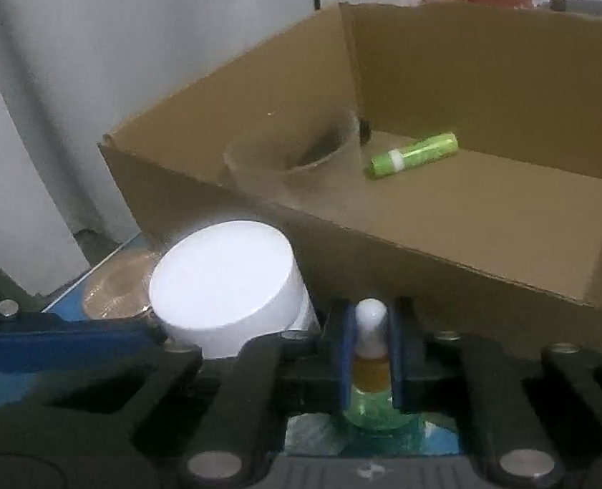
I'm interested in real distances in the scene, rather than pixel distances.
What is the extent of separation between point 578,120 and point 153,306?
273 millimetres

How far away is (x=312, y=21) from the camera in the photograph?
1.125 ft

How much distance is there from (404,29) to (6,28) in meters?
0.844

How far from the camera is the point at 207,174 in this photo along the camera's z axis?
318 mm

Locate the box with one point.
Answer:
(520,268)

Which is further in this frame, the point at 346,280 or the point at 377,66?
the point at 377,66

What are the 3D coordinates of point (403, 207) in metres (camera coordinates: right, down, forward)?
(0.065, -0.023, 0.337)

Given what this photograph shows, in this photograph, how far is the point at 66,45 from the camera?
889mm

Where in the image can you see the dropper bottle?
(374, 400)

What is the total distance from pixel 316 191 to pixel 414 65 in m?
0.149

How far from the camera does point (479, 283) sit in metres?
0.137

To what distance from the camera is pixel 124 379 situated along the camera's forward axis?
0.277 feet

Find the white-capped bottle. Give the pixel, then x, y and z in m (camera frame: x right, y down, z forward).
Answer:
[371, 333], at (0.016, 0.020, 0.121)

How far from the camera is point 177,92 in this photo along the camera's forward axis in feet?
0.930

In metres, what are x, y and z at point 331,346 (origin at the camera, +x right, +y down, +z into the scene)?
(0.006, 0.020, 0.101)

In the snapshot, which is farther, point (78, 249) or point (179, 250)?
point (78, 249)

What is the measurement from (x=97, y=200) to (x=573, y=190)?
101.0 centimetres

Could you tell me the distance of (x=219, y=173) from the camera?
1.066 ft

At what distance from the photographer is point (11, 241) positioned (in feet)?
3.237

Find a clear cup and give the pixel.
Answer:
(298, 160)

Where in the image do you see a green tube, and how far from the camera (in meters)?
[414,155], 0.359 meters

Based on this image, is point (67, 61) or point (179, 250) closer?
point (179, 250)
